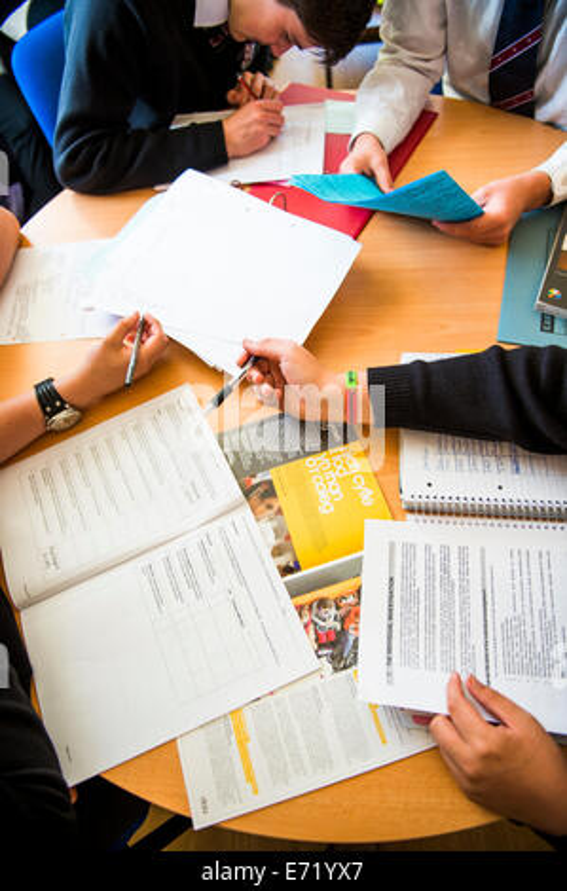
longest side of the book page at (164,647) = 278 millimetres
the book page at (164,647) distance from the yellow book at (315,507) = 219 millimetres
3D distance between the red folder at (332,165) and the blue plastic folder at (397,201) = 227 millimetres
